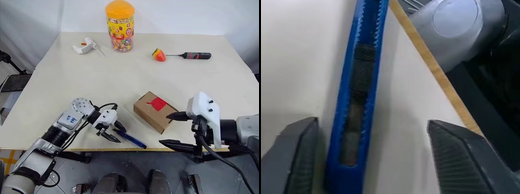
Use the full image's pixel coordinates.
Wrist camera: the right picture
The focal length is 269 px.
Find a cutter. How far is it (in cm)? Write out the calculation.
Position in the image: (359, 79)
Endpoints: (335, 116), (371, 121)
Apparent size = √((371 - 335)² + (121 - 116)²) = 36 px
True size ≈ 1.4 cm
Depth = focal length · true size / apparent size = 269 · 1.4 / 36 = 10.5 cm
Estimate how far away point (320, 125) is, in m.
0.102
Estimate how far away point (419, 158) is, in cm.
10.4
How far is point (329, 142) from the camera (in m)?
0.100
